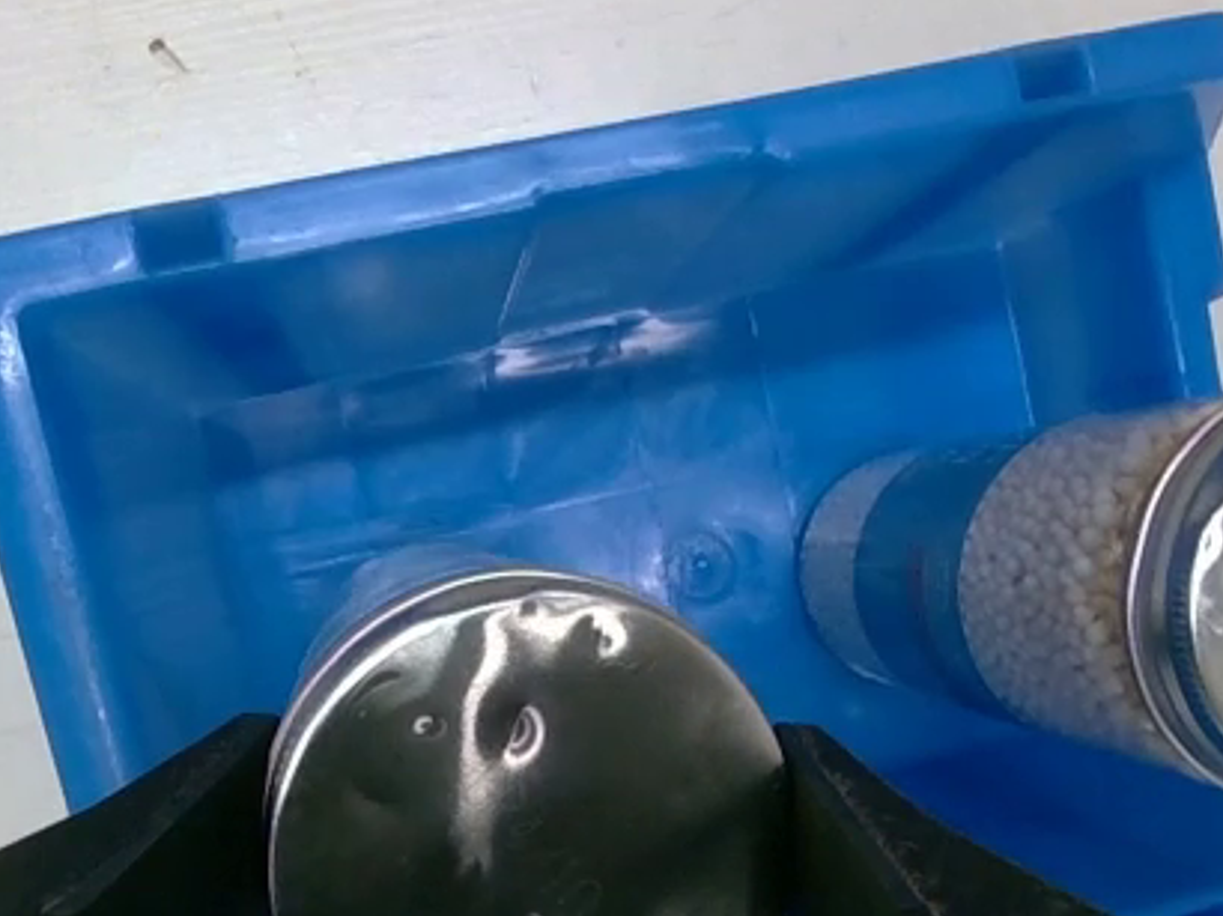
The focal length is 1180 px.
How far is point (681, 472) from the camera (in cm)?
28.8
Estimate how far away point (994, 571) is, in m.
0.194
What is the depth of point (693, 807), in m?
0.123
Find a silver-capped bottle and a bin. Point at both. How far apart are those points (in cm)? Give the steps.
Silver-capped bottle: pixel (529, 842), depth ≈ 12.0 cm
Bin: pixel (85, 428), depth ≈ 18.4 cm
Gap in the image plane ≈ 9.0 cm
Depth gap = 18.4 - 12.0 = 6.4 cm
Distance = √(gap in the image plane² + depth gap²) = √(9.0² + 6.4²) = 11.0 cm
